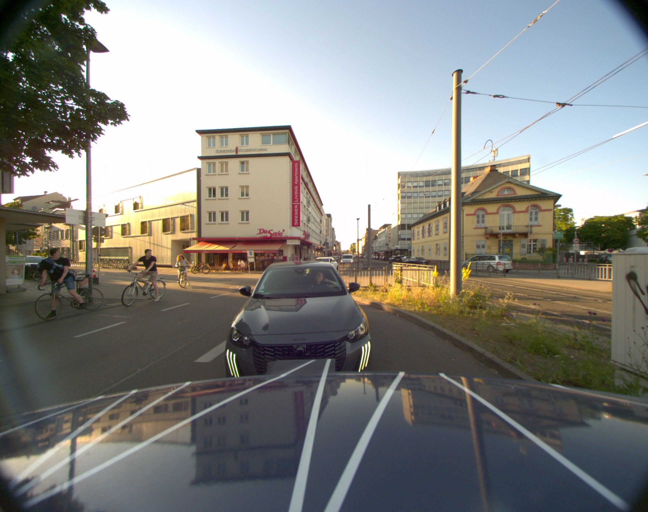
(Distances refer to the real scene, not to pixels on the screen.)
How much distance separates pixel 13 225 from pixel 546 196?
4549cm

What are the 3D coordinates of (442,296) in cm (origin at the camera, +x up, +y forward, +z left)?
(-136, 828, -425)

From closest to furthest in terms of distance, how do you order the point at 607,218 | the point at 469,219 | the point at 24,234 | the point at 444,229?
the point at 24,234, the point at 469,219, the point at 444,229, the point at 607,218

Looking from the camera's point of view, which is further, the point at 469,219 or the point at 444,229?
the point at 444,229

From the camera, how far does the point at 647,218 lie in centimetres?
4928

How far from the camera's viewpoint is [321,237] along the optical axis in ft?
210

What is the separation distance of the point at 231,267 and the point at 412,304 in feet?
62.8

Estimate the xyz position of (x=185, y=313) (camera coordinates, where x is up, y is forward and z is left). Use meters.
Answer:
(-1.65, 6.85, 4.20)

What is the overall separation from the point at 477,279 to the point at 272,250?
667 inches

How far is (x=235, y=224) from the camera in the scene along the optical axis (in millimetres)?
25901

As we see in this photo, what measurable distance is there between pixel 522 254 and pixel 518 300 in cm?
2837

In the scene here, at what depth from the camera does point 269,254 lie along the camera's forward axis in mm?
25188

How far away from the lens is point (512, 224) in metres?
29.8

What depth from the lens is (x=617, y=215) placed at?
7405cm

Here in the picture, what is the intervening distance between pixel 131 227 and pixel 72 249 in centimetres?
2356

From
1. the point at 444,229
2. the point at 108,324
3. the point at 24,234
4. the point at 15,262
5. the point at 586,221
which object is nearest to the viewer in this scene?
the point at 108,324

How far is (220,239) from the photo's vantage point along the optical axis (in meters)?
24.4

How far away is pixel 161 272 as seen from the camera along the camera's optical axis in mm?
24168

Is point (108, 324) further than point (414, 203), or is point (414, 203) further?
point (414, 203)

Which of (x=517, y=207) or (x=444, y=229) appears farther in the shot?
(x=444, y=229)

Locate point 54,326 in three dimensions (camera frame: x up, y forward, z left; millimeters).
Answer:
(-1746, 5878, 6991)

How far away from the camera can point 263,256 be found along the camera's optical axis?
83.0 feet

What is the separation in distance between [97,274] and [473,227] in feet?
126
